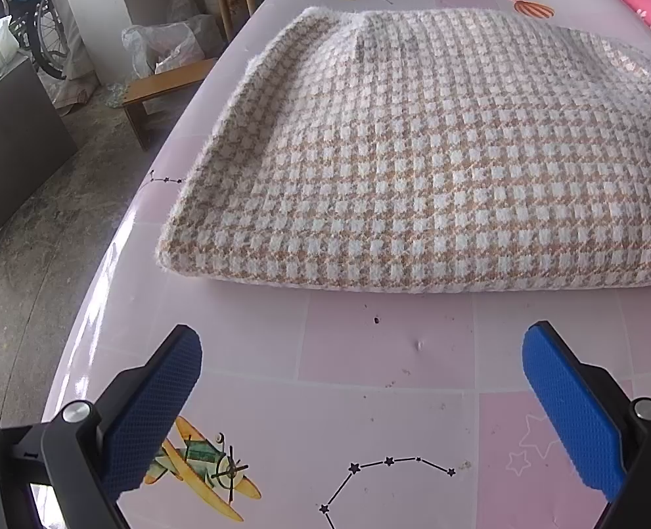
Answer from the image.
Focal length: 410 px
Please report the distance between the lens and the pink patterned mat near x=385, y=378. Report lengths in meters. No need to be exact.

0.21 meters

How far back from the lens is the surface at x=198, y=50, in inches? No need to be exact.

49 inches

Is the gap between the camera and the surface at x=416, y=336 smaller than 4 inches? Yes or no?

no

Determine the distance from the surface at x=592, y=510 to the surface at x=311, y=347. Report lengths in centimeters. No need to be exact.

18 centimeters

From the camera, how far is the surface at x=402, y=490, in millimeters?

178 millimeters

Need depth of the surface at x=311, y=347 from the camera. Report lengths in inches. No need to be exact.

9 inches

